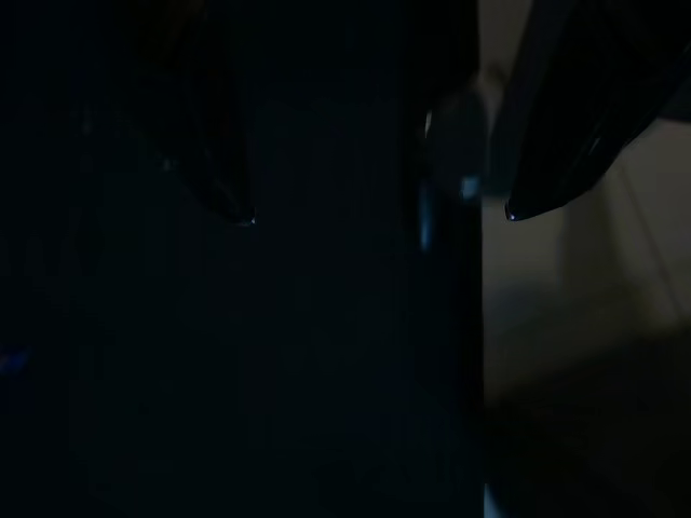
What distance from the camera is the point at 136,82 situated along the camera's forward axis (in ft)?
0.210

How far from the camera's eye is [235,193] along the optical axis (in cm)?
8.8

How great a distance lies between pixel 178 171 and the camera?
77 mm

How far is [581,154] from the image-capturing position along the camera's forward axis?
8.2 cm

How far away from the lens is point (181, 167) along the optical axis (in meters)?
0.077
